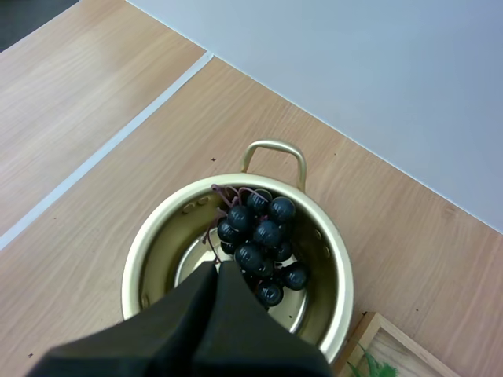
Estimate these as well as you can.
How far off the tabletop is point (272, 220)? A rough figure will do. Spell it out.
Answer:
Seven centimetres
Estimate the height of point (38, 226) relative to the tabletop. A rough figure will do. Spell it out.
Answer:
Zero centimetres
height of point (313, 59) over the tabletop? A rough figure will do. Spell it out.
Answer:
Eight centimetres
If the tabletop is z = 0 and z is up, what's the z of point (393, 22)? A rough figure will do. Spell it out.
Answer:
Fifteen centimetres
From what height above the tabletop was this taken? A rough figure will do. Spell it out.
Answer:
Thirty centimetres
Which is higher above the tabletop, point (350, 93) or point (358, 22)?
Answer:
Point (358, 22)
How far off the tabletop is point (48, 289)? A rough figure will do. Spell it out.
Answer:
Zero centimetres
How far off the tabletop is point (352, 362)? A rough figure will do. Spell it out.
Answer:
Three centimetres
